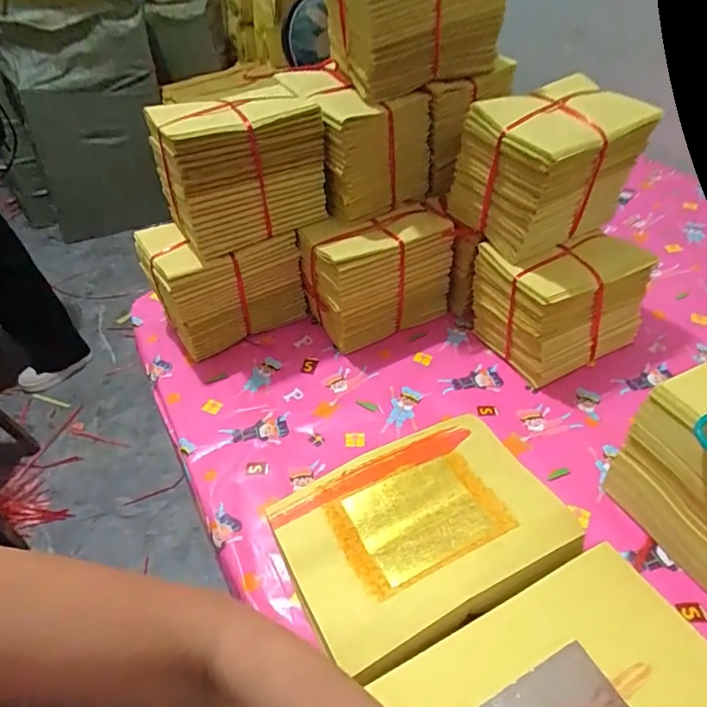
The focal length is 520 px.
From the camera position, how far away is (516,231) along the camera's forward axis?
0.542 meters

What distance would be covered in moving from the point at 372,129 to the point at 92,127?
2042 millimetres

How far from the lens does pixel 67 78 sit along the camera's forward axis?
6.753ft

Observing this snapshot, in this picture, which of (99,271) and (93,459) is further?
(99,271)

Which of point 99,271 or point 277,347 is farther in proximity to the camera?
point 99,271

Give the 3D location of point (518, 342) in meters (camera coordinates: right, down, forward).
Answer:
(0.189, -0.012, 0.598)

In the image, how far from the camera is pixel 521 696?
35.6cm

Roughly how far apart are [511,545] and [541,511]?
0.043 meters

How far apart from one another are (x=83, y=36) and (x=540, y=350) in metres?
2.294

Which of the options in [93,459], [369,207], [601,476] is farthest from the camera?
[93,459]

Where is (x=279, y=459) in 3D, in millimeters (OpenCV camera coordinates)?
(-77, 111, 547)

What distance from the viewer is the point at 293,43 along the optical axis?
3.933 feet

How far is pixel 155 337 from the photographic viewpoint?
69.6cm

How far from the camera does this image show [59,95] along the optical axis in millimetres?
2172

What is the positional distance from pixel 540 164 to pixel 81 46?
2.367 m

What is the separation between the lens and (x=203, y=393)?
61.8 cm

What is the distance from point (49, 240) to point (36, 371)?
88.4cm

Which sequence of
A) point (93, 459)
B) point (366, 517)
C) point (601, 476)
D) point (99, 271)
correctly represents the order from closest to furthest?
point (366, 517)
point (601, 476)
point (93, 459)
point (99, 271)

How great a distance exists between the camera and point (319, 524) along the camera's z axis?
448 mm

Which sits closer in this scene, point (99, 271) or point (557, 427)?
point (557, 427)

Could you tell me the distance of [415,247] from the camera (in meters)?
0.607

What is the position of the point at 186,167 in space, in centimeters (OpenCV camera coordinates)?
(-16.7, -18.6, 52.1)

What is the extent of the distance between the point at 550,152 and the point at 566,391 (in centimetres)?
26.4
